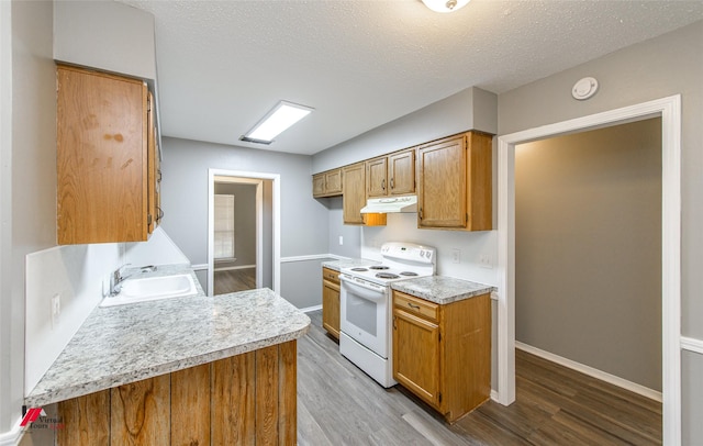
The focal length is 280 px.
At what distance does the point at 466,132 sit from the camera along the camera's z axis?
2229mm

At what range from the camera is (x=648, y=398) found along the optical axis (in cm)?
229

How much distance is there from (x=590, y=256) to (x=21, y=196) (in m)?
3.78

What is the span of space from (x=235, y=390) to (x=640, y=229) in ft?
10.7

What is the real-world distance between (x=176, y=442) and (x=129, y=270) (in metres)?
2.34

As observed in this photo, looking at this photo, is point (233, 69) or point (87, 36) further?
point (233, 69)

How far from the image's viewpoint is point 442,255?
2.78 meters

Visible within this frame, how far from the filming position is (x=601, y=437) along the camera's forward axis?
1909mm

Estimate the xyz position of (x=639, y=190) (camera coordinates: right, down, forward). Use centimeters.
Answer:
(246, -28, 241)

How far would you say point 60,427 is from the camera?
102 centimetres

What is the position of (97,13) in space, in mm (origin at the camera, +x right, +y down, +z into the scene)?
(-1102, -907, 1225)

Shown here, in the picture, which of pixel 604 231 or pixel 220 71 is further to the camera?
pixel 604 231

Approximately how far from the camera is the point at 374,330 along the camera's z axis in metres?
2.59

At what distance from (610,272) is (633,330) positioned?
0.49 meters

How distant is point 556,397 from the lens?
2344 millimetres

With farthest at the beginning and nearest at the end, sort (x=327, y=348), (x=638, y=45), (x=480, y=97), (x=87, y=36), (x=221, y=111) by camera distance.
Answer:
1. (x=327, y=348)
2. (x=221, y=111)
3. (x=480, y=97)
4. (x=638, y=45)
5. (x=87, y=36)

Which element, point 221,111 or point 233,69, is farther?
point 221,111

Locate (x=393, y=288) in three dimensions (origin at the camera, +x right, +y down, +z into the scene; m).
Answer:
(0.37, 0.57, 2.45)

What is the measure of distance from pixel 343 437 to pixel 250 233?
23.7 ft

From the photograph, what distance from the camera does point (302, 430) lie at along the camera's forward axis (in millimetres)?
2006

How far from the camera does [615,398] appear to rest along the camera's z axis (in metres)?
2.31

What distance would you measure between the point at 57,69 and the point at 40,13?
204 millimetres

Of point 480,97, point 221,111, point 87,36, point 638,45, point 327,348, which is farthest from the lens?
point 327,348
